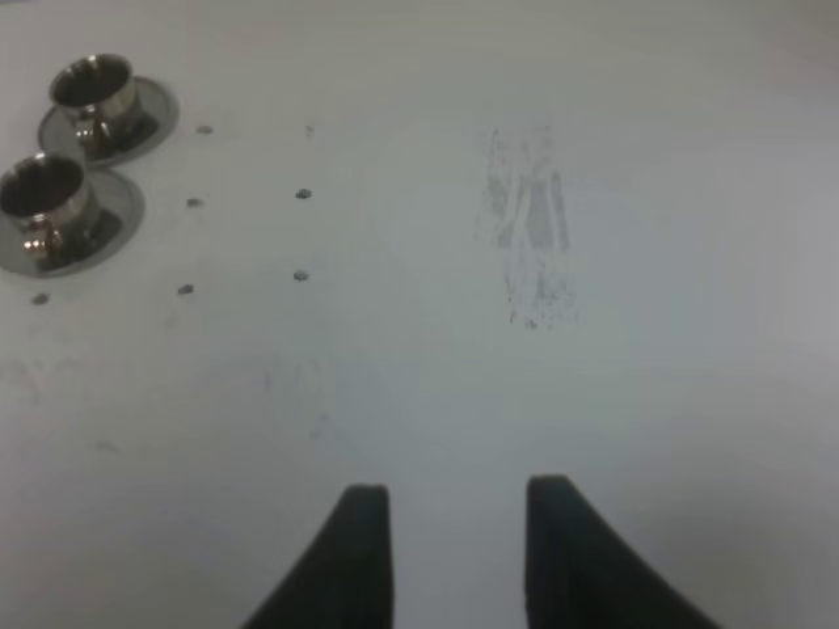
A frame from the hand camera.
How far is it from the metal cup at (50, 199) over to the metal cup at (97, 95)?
10 cm.
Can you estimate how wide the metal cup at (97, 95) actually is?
5 cm.
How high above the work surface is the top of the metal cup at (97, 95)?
5 cm.
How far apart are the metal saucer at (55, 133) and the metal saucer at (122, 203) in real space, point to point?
9 cm.
